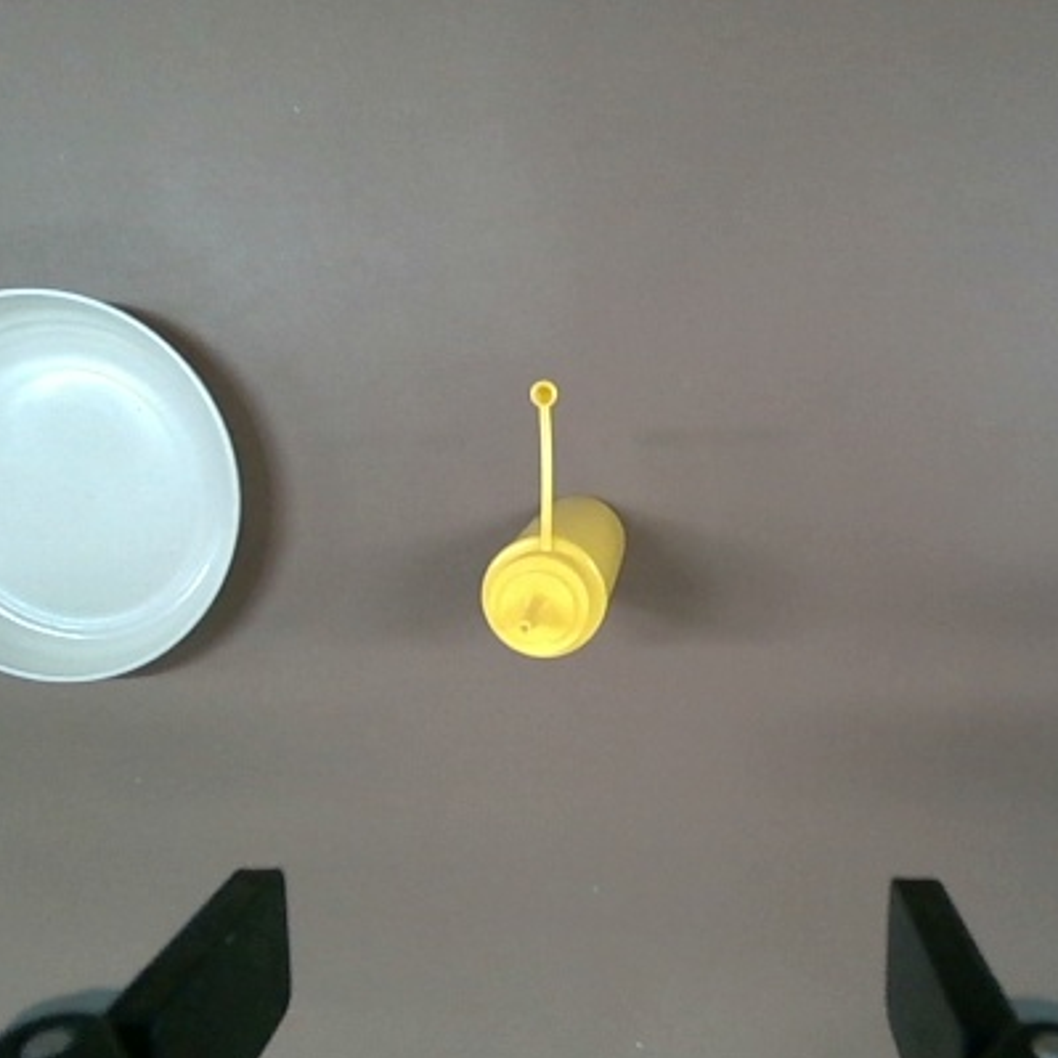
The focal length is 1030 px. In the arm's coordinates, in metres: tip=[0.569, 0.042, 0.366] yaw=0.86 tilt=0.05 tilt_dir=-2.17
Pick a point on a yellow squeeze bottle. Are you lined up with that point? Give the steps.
Yellow squeeze bottle: pixel (547, 587)
Going straight down, the gripper lands at: (669, 557)
Error right in the image ≈ -0.041 m
Error up in the image ≈ 0.012 m, after correcting for the viewing angle (in raw pixels, the point is below the landing spot)
Image right, in the arm's axes = (cos(yaw), sin(yaw)) = (cos(0.86), sin(0.86)) = (0.652, 0.758)
Image up, in the arm's axes = (-sin(yaw), cos(yaw)) = (-0.758, 0.652)
Move = error right × image right + error up × image up = -0.041 × (0.652, 0.758) + 0.012 × (-0.758, 0.652) = (-0.036, -0.023) m
Goal = tip + move = (0.569, 0.042) + (-0.036, -0.023) = (0.533, 0.019) m
Length of the move = √((-0.036)² + (-0.023)²) = 0.043 m
Lined up (within 0.02 m)? 0.043 ≥ 0.02, so no
